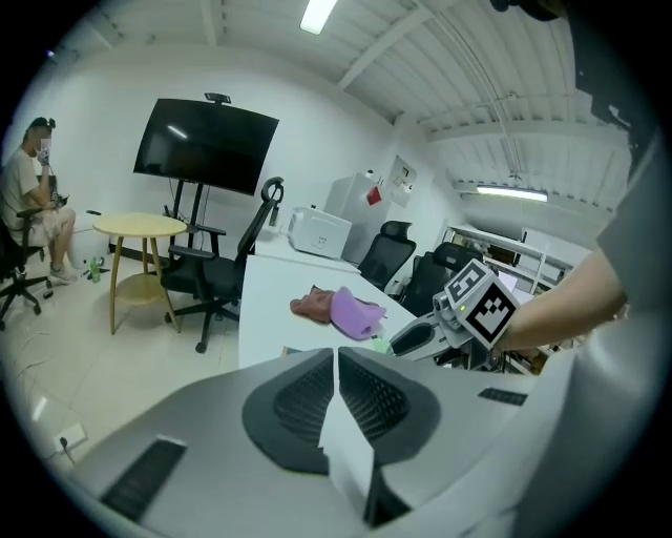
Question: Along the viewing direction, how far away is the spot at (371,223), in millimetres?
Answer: approximately 2008 millimetres

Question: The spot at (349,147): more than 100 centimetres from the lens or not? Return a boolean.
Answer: true

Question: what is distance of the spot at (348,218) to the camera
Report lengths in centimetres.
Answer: approximately 183.8 centimetres

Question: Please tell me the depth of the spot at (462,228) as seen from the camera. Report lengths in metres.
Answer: approximately 3.548 metres

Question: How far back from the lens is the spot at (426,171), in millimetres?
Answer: approximately 2865 millimetres

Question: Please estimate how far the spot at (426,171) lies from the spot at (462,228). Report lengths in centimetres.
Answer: approximately 190.2 centimetres

